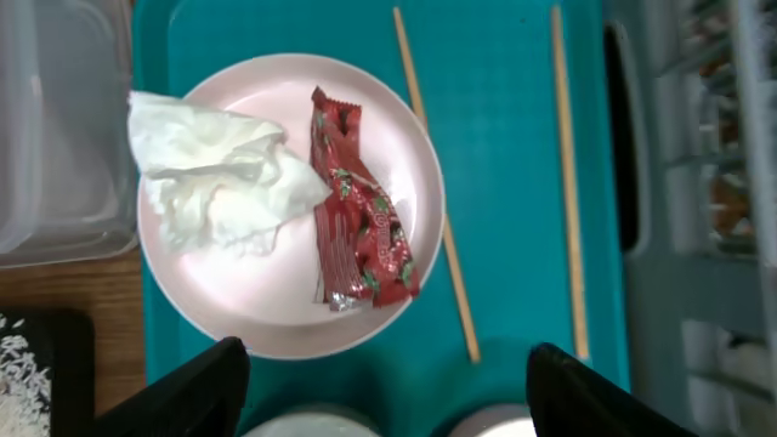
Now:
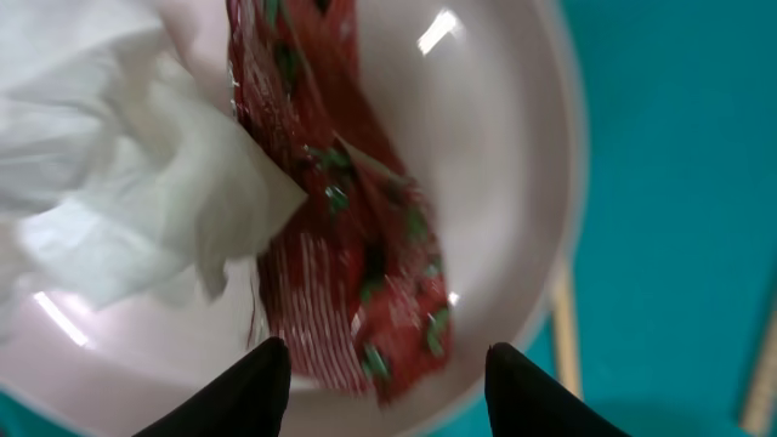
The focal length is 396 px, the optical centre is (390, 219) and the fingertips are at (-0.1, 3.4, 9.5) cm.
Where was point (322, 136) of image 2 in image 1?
[336, 164]
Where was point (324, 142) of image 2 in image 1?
[338, 166]
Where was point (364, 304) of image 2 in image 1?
[360, 241]
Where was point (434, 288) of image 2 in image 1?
[401, 248]
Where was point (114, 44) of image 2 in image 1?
[271, 135]
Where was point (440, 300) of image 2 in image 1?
[406, 256]
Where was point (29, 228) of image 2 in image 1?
[213, 206]
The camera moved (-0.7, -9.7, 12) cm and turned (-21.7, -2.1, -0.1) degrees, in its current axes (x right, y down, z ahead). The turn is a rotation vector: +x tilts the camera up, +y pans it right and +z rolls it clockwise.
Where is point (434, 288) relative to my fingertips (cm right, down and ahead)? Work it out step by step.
In image 1: (401, 248)
Lens distortion: small
Without the rotation = (401, 248) rotated by (21.7, 2.1, 0.1) degrees = (417, 94)
Shift in y = 94 - 288 = -194 px
Pixels from centre = 94 - 219 = -125 px
Depth = (focal length * move down - pixels from centre * move ahead) / shift = (396 * (-9.7) - (-125) * 12) / (-194) = (-3841.2 - (-1500)) / (-194) = -2341.2 / (-194) = 12.1 cm
Right of the camera = (x - centre x) * depth / focal length = (434 - 390) * 12.1 / 396 = 1.3 cm
Down from the camera = (y - centre y) * depth / focal length = (288 - 219) * 12.1 / 396 = 2.1 cm
Offset = (right, down, depth) - fingertips = (1.3, 2.1, 12.1) - (-0.1, 3.4, 9.5) = (1.4, -1.3, 2.6) cm
If I closed now, would that point be between the fingertips? no
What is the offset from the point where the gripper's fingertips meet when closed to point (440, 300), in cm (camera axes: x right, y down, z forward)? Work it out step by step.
In image 1: (406, 256)
Lens distortion: small
Without the rotation = (406, 256) rotated by (21.7, 2.1, 0.1) degrees = (422, 103)
Shift in y = 103 - 300 = -197 px
Pixels from centre = 103 - 219 = -116 px
Depth = (focal length * move down - pixels from centre * move ahead) / shift = (396 * (-9.7) - (-116) * 12) / (-197) = (-3841.2 - (-1392)) / (-197) = -2449.2 / (-197) = 12.4 cm
Right of the camera = (x - centre x) * depth / focal length = (440 - 390) * 12.4 / 396 = 1.6 cm
Down from the camera = (y - centre y) * depth / focal length = (300 - 219) * 12.4 / 396 = 2.5 cm
Offset = (right, down, depth) - fingertips = (1.6, 2.5, 12.4) - (-0.1, 3.4, 9.5) = (1.7, -0.9, 2.9) cm
If I closed now, would that point be between the fingertips? no
